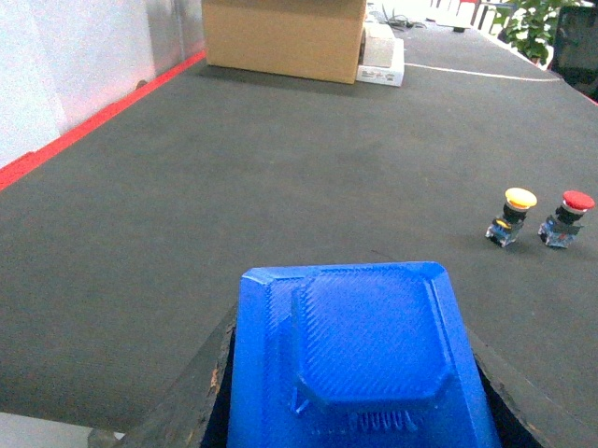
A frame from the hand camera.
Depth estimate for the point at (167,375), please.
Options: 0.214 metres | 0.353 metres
0.353 metres
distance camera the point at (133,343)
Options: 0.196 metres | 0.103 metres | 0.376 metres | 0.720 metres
0.376 metres
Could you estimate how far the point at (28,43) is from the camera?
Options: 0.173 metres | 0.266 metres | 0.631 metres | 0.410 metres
0.631 metres
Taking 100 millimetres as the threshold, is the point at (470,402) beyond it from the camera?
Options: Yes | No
No
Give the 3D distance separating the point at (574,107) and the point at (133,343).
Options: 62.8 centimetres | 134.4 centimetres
134.4 centimetres
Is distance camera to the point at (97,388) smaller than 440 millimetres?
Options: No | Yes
Yes
